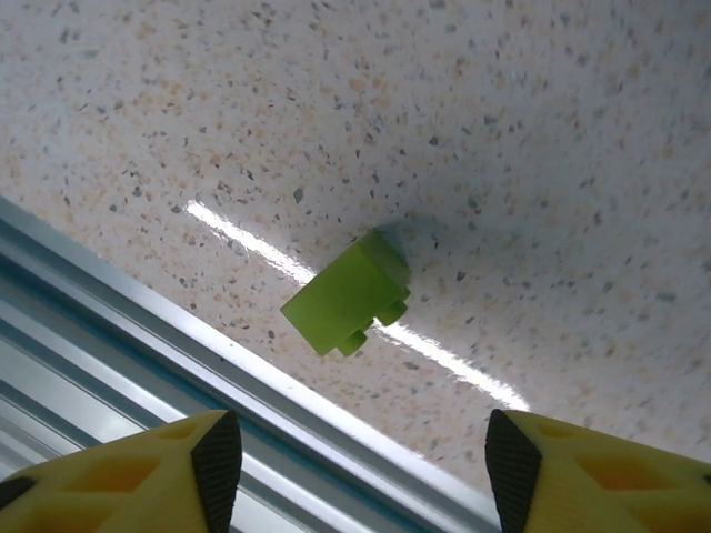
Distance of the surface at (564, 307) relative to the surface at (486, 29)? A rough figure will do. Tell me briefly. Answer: Just about 9 centimeters.
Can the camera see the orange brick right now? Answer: no
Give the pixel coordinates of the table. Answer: (533, 133)
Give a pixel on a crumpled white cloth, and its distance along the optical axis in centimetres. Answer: I don't see a crumpled white cloth.
